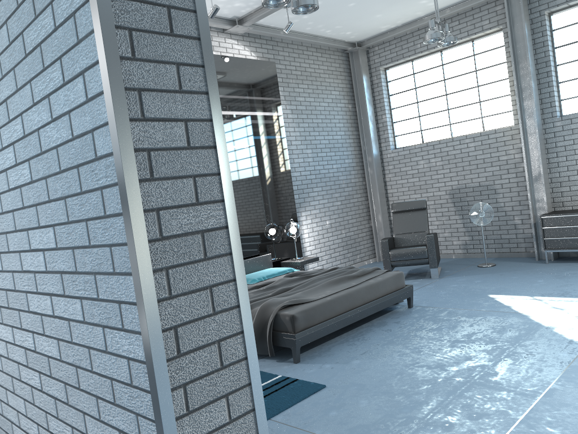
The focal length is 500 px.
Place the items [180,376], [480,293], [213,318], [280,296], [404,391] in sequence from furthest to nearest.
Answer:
1. [480,293]
2. [280,296]
3. [404,391]
4. [213,318]
5. [180,376]

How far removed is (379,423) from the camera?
119 inches

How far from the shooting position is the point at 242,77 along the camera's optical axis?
23.6 ft

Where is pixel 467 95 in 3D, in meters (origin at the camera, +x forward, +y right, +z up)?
(8.19, 2.92, 1.99)

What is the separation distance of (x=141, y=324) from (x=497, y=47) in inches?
315

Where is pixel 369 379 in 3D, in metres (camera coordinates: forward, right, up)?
(3.73, 0.60, -1.21)

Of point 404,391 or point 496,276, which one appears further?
point 496,276

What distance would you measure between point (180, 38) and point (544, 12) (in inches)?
290

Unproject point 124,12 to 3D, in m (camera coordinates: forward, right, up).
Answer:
(1.18, -0.39, 0.48)

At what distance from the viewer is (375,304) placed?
5084 millimetres

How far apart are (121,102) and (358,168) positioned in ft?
27.0

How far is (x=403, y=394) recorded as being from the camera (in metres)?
3.39

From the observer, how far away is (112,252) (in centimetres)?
125

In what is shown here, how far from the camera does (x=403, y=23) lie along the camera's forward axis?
8309 mm

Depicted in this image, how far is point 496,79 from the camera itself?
25.7ft

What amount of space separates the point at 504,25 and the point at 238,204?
15.6 feet

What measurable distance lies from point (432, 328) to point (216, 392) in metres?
3.85

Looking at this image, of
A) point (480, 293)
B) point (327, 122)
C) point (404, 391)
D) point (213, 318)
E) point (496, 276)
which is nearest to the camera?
point (213, 318)

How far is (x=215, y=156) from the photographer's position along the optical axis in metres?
1.33

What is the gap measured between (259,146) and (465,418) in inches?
202

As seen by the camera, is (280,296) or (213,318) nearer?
(213,318)

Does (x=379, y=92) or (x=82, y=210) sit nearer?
(x=82, y=210)

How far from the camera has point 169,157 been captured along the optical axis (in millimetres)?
1234
